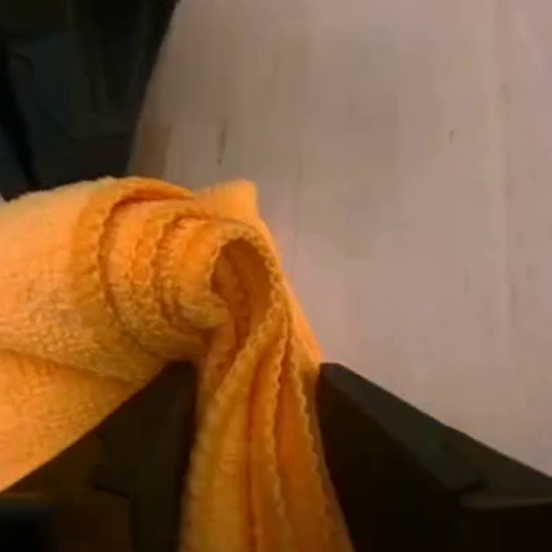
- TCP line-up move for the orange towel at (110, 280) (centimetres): 3.0 left, then 2.3 up
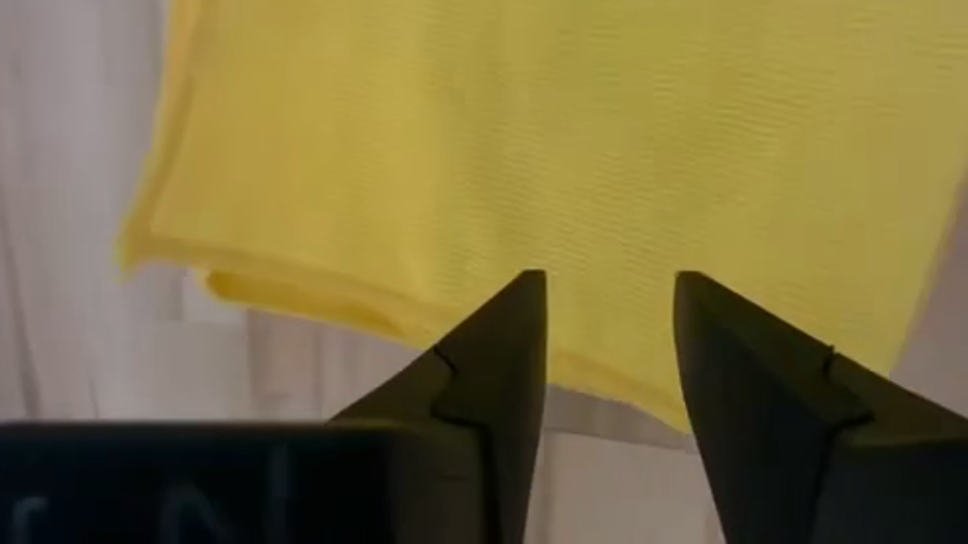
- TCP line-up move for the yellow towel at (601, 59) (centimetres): 0.1 left, then 3.4 up
